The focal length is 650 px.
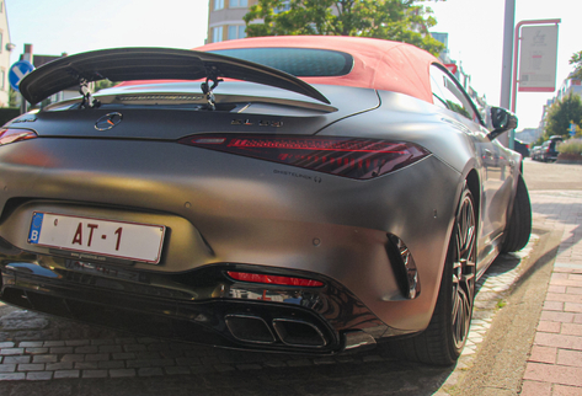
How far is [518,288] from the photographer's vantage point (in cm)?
431

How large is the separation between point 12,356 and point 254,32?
27.0m

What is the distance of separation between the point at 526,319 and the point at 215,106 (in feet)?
7.35

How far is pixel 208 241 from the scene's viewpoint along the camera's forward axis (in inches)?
81.5

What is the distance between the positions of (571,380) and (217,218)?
1634 millimetres

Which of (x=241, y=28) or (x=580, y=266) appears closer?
(x=580, y=266)

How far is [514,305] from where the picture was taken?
387 centimetres

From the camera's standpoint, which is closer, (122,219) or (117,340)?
(122,219)

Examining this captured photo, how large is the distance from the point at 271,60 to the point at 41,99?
106 centimetres

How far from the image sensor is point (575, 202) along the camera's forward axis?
35.8 feet

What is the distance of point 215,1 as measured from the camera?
5965cm

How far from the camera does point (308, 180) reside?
6.69 ft

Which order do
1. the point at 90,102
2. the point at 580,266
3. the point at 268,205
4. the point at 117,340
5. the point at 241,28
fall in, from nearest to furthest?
the point at 268,205 < the point at 90,102 < the point at 117,340 < the point at 580,266 < the point at 241,28

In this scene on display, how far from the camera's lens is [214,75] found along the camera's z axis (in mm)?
2314

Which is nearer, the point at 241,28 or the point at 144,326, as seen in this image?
the point at 144,326

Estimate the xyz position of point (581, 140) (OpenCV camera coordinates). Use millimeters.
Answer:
(18038, -3570, 40649)

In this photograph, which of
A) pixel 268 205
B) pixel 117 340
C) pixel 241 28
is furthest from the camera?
pixel 241 28

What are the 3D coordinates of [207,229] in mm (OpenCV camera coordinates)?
(-267, 100, 2064)

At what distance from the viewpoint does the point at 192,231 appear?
2084mm

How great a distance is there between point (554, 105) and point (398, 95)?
83176mm

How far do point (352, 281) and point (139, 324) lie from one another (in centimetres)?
74

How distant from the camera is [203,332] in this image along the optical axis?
2.13 meters

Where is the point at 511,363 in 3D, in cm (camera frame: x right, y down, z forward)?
(95, 71, 285)
